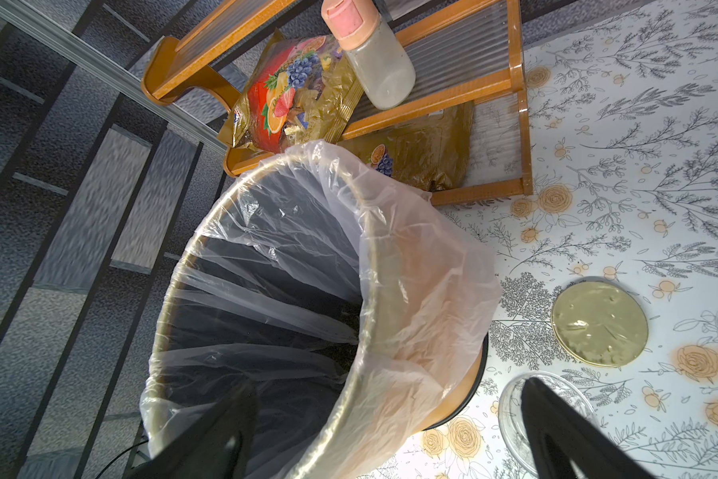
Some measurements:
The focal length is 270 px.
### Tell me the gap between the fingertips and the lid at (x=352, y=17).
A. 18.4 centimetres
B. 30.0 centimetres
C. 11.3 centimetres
B.

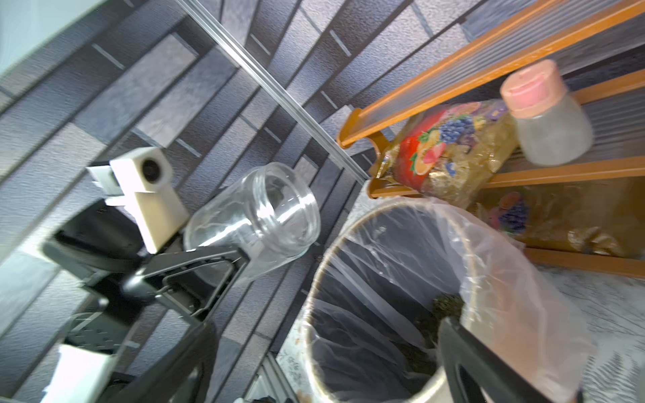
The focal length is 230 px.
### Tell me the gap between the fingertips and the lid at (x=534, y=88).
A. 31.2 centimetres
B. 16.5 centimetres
A.

